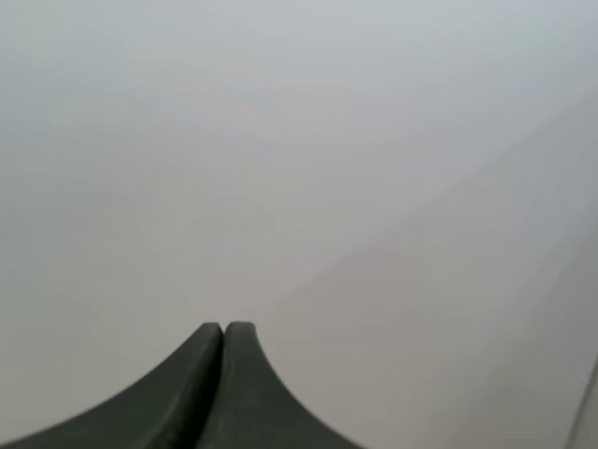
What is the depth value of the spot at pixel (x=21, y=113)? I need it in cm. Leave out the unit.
35.5

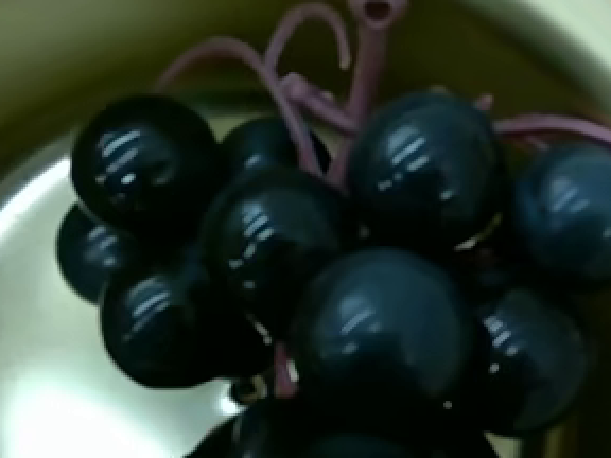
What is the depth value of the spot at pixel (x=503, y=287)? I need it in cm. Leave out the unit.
10.0

